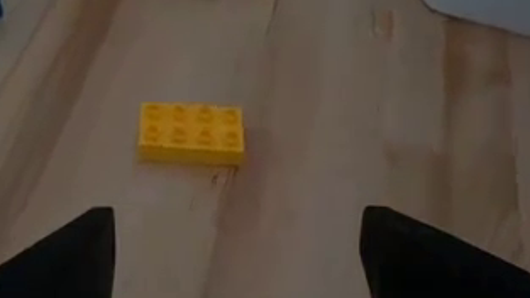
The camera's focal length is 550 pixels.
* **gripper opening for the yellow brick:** 3.8 cm
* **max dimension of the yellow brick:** 6.6 cm
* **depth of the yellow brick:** 33.4 cm
